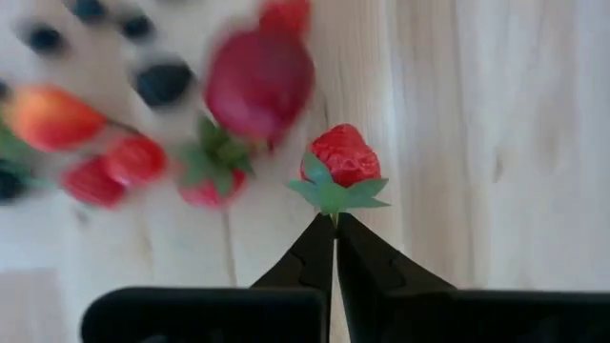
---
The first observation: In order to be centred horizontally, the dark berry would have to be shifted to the right.
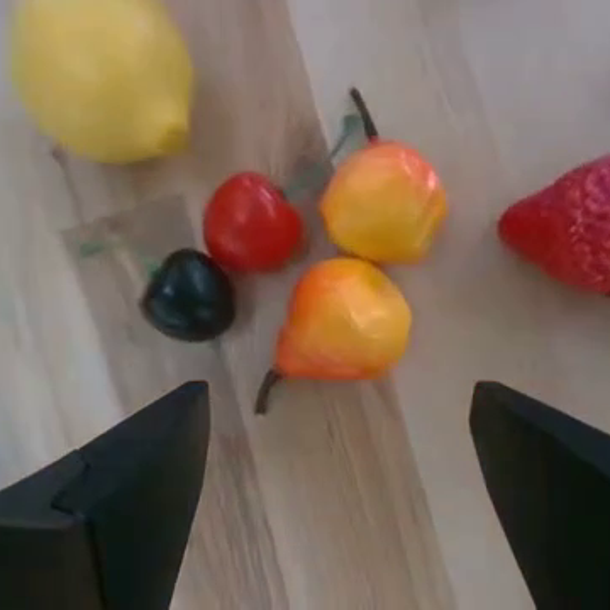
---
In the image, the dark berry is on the left.
